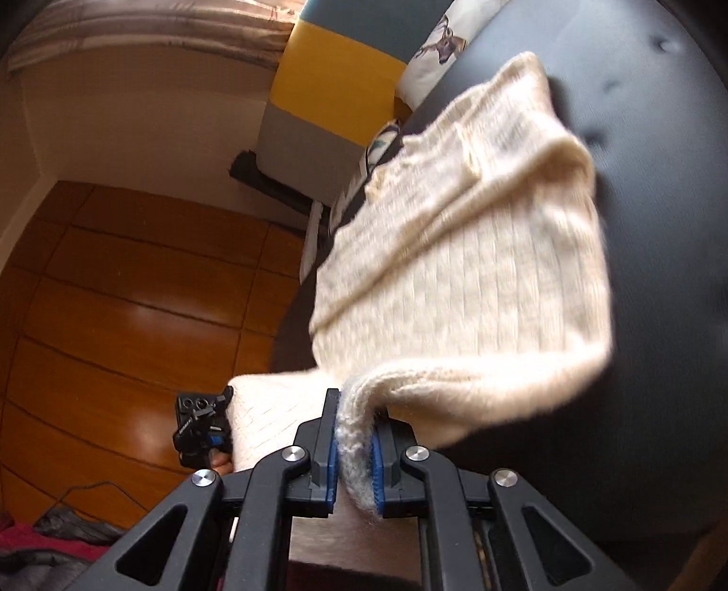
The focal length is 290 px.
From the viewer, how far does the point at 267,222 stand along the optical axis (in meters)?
1.834

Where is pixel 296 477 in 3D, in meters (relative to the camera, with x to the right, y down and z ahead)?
(-0.019, 0.052, 0.071)

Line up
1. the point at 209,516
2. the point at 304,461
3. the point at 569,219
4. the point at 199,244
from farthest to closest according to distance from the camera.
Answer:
the point at 199,244 → the point at 569,219 → the point at 304,461 → the point at 209,516

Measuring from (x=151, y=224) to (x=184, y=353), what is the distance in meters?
0.868

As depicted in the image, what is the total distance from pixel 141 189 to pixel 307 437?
7.040 feet

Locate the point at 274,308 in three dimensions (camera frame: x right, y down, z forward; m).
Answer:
(-0.506, 0.073, 1.606)

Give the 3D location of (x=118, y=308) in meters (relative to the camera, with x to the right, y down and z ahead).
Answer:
(-1.311, 0.041, 1.156)

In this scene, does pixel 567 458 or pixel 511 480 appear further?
pixel 567 458

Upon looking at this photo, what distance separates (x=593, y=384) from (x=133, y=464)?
1.636 metres

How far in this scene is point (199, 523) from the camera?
0.045 m

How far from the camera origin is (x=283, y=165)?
3.832 feet

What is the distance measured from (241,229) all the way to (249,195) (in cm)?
23.6

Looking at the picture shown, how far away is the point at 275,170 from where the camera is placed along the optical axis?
1.198 metres

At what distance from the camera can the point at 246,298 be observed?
5.094 feet

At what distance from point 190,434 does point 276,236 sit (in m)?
1.664

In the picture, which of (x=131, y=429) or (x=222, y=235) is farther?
(x=222, y=235)

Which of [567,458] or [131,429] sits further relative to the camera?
[131,429]

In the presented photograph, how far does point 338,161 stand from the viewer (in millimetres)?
1090

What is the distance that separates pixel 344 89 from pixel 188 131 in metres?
0.950

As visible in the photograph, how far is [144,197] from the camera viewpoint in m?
1.471

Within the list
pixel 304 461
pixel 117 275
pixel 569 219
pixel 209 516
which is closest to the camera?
pixel 209 516

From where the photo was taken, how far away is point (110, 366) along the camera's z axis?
3.371 feet

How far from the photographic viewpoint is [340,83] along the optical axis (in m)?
0.823
